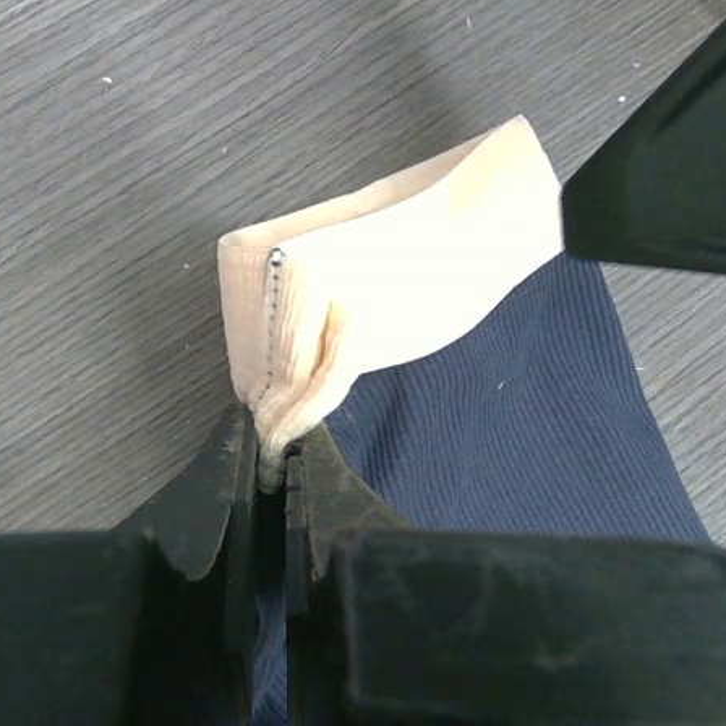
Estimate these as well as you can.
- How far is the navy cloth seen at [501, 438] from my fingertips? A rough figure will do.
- 3 in
